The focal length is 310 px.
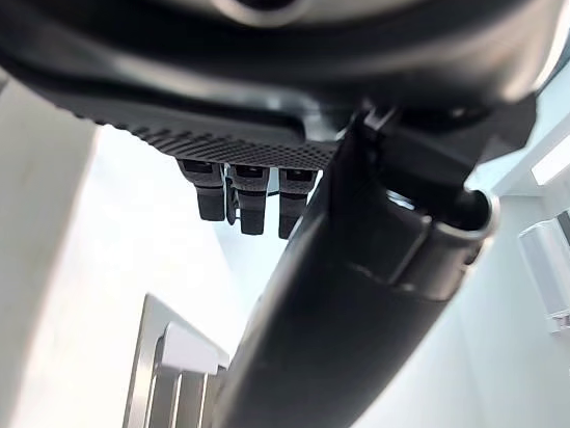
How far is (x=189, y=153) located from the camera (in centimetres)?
9.5

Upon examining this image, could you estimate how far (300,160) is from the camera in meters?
0.095

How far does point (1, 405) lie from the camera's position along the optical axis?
13.3cm

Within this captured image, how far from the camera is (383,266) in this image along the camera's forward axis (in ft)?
0.180

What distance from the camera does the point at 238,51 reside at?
4.7 cm

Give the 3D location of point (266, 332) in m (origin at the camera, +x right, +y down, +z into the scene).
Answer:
(-0.004, 0.026, 0.067)

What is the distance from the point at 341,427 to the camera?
7.2cm

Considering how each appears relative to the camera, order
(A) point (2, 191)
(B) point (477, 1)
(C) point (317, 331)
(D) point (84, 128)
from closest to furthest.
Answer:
(B) point (477, 1) → (C) point (317, 331) → (A) point (2, 191) → (D) point (84, 128)

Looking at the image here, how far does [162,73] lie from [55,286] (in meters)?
0.175

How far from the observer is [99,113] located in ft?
0.196

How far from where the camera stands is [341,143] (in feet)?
0.210

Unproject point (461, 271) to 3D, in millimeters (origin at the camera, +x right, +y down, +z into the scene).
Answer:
(33, 11, 56)

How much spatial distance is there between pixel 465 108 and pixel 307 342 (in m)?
0.052

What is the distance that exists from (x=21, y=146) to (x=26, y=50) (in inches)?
6.38

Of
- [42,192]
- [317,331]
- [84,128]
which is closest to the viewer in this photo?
[317,331]

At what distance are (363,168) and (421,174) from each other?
0.010 m

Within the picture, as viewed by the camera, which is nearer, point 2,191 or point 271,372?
point 271,372

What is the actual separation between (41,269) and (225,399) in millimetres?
141

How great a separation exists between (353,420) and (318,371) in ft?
0.063

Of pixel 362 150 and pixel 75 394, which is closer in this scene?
pixel 362 150

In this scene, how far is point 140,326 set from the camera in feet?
0.862

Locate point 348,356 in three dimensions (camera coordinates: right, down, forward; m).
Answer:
(0.013, 0.029, 0.063)

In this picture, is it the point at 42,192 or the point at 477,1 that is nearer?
the point at 477,1
